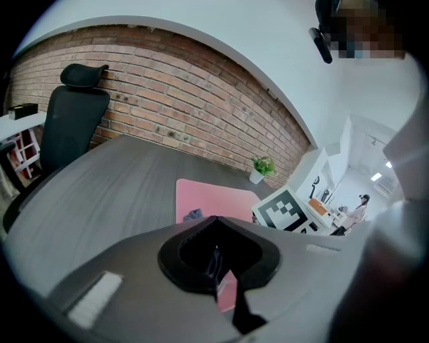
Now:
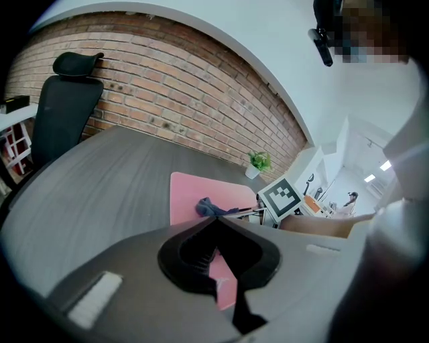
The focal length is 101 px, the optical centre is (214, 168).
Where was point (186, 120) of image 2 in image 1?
[189, 129]
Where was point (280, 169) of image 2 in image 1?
[284, 173]
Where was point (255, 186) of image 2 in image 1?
[259, 191]
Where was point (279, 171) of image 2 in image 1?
[284, 175]
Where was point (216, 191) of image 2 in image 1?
[221, 198]
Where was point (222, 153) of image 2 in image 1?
[226, 159]
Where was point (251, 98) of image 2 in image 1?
[251, 104]
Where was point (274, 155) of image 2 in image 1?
[278, 159]
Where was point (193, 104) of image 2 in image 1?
[196, 113]
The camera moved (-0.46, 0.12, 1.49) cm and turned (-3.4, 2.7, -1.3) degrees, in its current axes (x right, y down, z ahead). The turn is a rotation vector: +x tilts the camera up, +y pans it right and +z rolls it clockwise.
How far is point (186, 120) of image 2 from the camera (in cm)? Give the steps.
Same point in image 1: (189, 129)
Lens distortion: small
With the camera's turn undone = (189, 129) rotated by (3.4, -2.7, 1.3) degrees = (184, 121)
Disparity in x = 184 - 186 = -2 px, too small to triangulate
Depth by eye ≈ 56.5 cm
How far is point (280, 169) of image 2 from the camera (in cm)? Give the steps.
Same point in image 1: (284, 173)
Lens distortion: too large to triangulate
Depth by eye ≈ 115.7 cm
